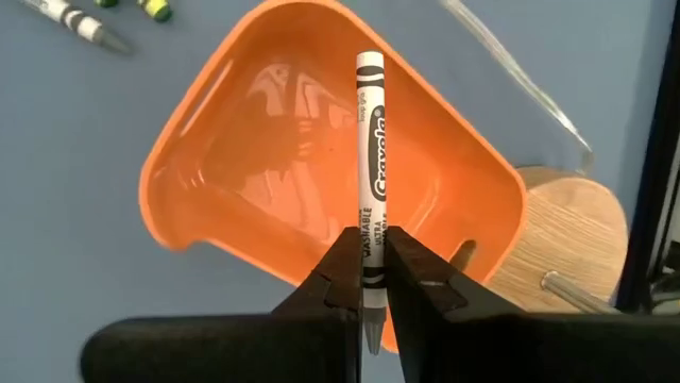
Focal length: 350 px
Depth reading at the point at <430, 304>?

About 6.4 cm from the camera.

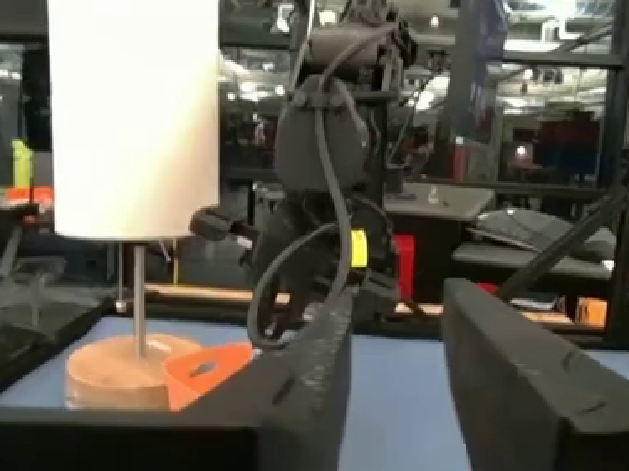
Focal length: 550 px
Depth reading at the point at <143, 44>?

About 46.6 cm from the camera.

